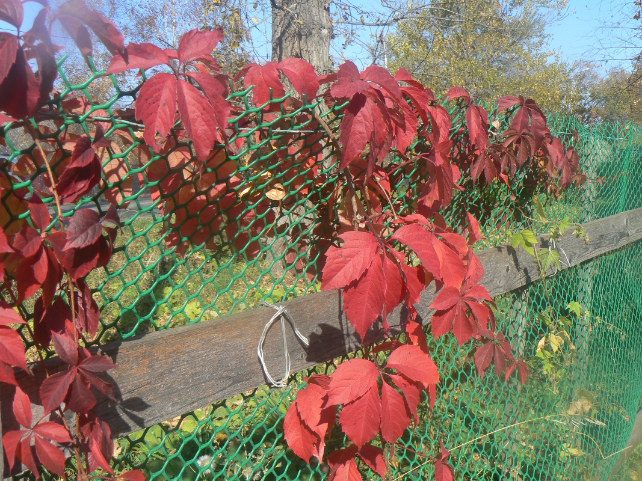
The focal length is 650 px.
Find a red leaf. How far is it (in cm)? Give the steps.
Pixel: (366, 297)
Edges: (357, 333), (379, 254)
Apparent size = √((379 − 357)² + (333 − 254)²) = 82 px
Actual size ≈ 10.0 cm
Distance = focal length × actual size ÷ apparent size = 650 × 10.0 ÷ 82 = 79.3 cm
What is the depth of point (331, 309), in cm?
94.0
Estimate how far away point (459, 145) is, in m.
1.19
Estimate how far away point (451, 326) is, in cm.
99.4
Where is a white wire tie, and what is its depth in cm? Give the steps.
Pixel: (259, 352)
Edges: (277, 386), (280, 305)
Apparent size = √((280 − 277)² + (386 − 305)²) = 81 px
Actual size ≈ 10.9 cm
Distance = focal length × actual size ÷ apparent size = 650 × 10.9 ÷ 81 = 87.5 cm
